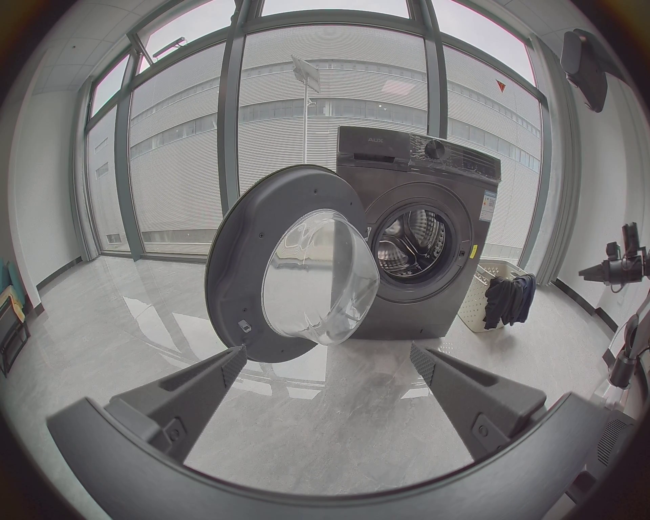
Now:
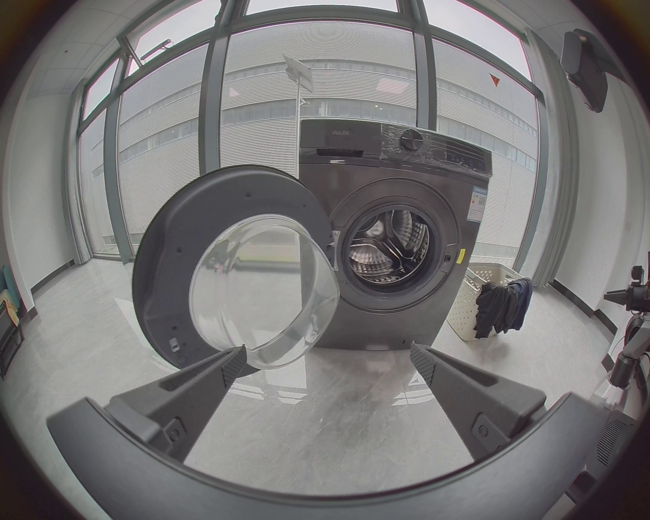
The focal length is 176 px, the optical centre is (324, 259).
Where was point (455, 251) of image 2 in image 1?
[468, 247]
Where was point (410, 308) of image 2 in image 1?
[428, 299]
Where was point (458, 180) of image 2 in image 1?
[472, 184]
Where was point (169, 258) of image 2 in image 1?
[252, 242]
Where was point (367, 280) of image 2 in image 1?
[389, 272]
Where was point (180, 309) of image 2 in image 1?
[253, 291]
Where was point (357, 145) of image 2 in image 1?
[389, 152]
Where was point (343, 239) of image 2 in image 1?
[373, 235]
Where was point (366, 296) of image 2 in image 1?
[390, 287]
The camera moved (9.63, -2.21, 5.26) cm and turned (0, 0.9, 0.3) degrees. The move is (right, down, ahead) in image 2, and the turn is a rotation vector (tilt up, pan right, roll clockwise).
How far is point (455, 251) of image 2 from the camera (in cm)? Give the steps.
Same point in image 1: (468, 247)
Lens distortion: too large to triangulate
Estimated depth ≈ 49.5 cm
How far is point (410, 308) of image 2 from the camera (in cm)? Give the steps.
Same point in image 1: (428, 299)
Lens distortion: too large to triangulate
Estimated depth ≈ 59.5 cm
